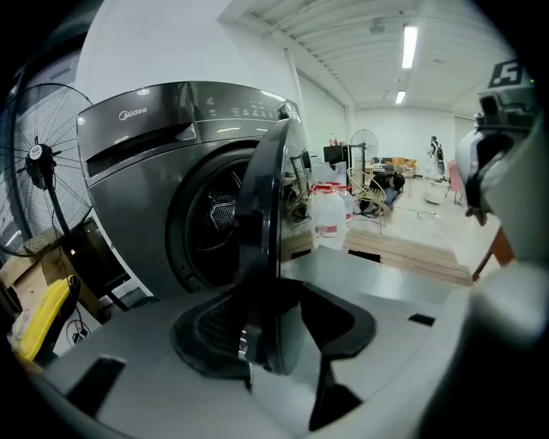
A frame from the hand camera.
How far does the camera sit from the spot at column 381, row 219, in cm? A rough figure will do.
161 cm.
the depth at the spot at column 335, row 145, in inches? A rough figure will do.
79 in.
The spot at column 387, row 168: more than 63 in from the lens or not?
Yes.
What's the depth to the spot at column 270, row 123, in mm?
295 mm.
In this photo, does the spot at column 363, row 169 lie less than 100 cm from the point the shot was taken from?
No.
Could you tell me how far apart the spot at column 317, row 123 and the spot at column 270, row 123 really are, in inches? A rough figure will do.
107 in.
